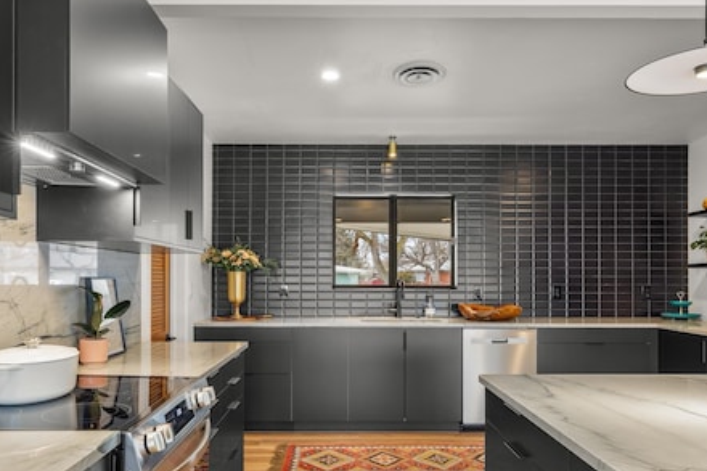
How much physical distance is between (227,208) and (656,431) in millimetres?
3964

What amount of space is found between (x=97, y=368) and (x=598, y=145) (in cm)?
439

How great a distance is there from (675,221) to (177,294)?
4269mm

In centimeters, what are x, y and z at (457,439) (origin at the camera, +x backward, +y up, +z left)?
(-386, -153, -77)

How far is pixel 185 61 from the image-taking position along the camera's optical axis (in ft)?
9.95

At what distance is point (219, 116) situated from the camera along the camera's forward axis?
3.96 metres

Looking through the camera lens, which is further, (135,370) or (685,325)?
(685,325)

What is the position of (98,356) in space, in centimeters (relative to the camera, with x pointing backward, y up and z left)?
(-226, -53, 112)

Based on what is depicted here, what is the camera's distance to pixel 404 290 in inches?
183

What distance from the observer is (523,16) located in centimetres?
246

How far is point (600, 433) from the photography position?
1.18m

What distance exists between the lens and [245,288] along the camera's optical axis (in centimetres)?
444

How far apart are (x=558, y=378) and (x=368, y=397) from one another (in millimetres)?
2379

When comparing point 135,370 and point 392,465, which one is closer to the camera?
point 135,370

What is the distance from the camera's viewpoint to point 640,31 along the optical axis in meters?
2.69

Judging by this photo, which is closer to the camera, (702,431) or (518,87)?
(702,431)

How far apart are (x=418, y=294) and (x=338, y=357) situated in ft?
3.37

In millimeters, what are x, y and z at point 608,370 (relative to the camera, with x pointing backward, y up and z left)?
(-4034, -1047, -1962)

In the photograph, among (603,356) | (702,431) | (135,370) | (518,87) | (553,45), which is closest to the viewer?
(702,431)

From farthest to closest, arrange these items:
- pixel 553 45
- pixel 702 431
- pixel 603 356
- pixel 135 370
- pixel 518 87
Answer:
1. pixel 603 356
2. pixel 518 87
3. pixel 553 45
4. pixel 135 370
5. pixel 702 431

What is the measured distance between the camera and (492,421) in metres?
1.83

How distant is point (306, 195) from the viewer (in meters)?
4.69

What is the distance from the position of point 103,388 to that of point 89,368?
0.47 metres
